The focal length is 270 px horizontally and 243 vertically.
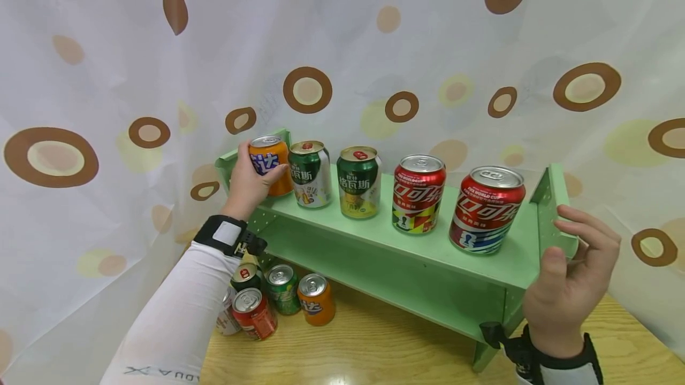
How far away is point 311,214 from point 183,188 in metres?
0.400

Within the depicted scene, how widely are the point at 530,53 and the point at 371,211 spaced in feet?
1.610

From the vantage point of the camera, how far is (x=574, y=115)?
0.553m

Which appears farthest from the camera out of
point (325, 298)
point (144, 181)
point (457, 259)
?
point (144, 181)

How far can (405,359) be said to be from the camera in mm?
474

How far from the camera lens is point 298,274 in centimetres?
54.5

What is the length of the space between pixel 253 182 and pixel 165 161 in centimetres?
31.5

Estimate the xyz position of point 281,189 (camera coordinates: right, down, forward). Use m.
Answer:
(-0.102, -0.009, 0.492)

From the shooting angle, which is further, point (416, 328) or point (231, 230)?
point (416, 328)

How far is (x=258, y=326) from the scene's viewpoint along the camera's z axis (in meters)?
0.489

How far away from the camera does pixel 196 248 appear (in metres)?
0.369

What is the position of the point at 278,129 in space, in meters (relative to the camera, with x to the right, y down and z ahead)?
(-0.125, -0.156, 0.579)

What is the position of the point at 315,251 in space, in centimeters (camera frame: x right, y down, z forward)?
(-4.3, 13.8, 56.6)

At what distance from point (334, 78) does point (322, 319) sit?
1.779ft

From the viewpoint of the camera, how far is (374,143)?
633 millimetres

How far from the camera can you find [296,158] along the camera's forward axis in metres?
0.401

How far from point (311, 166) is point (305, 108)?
232 mm

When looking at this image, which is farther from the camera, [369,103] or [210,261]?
[369,103]

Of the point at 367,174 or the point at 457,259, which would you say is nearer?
the point at 457,259

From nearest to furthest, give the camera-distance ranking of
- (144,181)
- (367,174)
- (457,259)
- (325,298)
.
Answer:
(457,259)
(367,174)
(325,298)
(144,181)

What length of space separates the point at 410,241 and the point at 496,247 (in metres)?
0.104

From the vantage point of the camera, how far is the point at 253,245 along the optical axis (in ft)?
1.435

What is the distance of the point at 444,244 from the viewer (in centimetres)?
36.5
